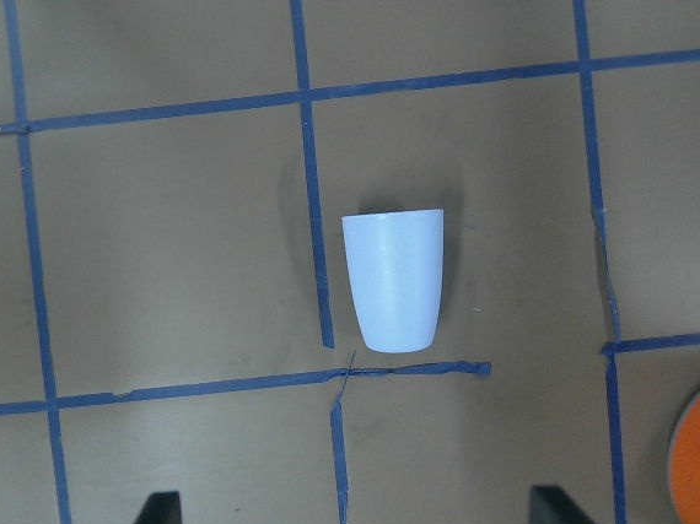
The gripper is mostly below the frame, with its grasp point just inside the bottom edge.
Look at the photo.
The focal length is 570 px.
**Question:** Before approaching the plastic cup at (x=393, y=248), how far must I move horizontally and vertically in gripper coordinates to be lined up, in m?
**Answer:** Right by 0.047 meters / up by 0.066 meters

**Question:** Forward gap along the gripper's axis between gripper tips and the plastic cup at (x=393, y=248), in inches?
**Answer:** ~10.5 inches

